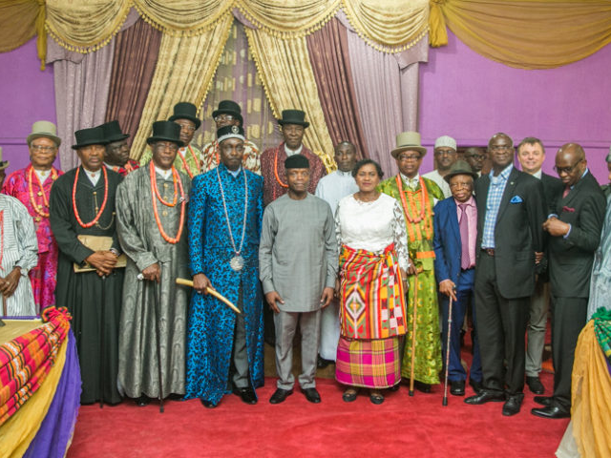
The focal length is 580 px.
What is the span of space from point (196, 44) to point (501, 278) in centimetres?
426

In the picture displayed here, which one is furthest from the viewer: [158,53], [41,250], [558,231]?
[158,53]

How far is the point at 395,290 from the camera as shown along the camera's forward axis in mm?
4106

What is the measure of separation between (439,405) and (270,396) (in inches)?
47.4

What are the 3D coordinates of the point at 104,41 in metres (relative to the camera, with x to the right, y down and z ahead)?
(-2.17, -2.03, 6.36)

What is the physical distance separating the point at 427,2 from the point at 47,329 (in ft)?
17.2

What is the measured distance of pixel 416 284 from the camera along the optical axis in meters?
4.27

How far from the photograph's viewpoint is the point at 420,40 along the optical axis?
6360 millimetres

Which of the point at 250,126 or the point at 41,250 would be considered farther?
the point at 250,126

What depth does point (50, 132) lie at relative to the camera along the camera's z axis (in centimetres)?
482

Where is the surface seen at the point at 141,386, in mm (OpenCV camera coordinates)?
(-1129, 1092, 4046)

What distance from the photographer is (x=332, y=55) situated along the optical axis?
21.0 ft

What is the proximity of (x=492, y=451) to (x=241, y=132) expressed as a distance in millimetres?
2672

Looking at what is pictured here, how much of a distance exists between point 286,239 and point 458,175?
1353 mm

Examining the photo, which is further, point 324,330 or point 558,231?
point 324,330

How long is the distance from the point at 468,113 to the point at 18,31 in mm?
5136

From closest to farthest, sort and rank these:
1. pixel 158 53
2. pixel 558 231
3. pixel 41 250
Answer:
pixel 558 231 < pixel 41 250 < pixel 158 53

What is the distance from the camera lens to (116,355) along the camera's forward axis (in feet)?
13.5

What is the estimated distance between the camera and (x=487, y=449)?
3208 mm

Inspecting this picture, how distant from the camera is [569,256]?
12.2ft

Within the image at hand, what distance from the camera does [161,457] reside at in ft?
10.4

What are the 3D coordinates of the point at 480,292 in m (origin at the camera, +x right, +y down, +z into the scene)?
(1.24, 0.45, 4.03)

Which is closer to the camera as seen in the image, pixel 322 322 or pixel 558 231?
pixel 558 231
